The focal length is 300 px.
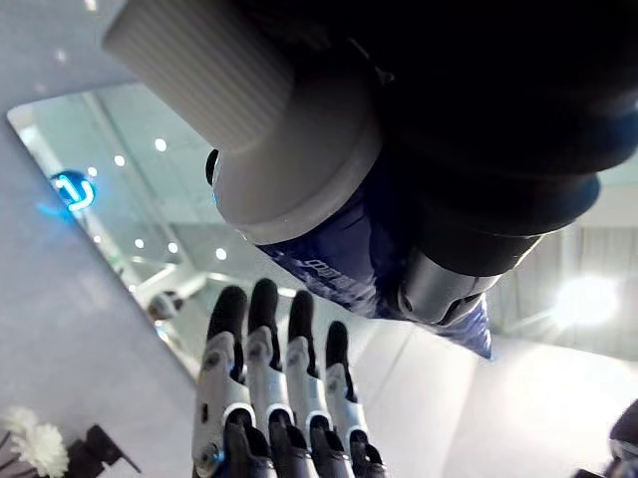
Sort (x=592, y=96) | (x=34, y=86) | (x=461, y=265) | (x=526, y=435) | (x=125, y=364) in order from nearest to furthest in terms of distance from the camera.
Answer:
(x=592, y=96) < (x=461, y=265) < (x=34, y=86) < (x=125, y=364) < (x=526, y=435)

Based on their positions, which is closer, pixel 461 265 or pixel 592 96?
pixel 592 96

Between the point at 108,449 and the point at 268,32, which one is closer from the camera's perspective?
the point at 268,32

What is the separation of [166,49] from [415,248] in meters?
0.059

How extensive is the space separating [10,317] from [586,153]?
48.2 centimetres

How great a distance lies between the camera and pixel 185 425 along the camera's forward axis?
469 millimetres

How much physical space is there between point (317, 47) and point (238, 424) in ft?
0.279

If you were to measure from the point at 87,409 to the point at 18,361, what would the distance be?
99 mm

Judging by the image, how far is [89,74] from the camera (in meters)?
0.373

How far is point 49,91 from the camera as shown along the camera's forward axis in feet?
1.131

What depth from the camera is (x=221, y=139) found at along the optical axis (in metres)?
0.054

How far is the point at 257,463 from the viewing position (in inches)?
2.86

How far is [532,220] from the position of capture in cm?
4.8

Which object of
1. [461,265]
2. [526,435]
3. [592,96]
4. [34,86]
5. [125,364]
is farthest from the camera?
[526,435]

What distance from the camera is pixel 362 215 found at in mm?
62

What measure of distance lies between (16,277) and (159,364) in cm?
20.4

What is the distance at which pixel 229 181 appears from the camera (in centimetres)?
6.1

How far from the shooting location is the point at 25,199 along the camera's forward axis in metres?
0.331

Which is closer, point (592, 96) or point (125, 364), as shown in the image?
point (592, 96)

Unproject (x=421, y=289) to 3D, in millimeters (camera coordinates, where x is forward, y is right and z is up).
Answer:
(76, 24, -10)

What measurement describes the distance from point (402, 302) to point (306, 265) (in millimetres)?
31

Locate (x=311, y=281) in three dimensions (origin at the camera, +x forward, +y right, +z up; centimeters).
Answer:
(7.6, -0.4, -0.8)

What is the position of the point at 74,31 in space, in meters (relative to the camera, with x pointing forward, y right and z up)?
(0.357, -0.312, 0.269)
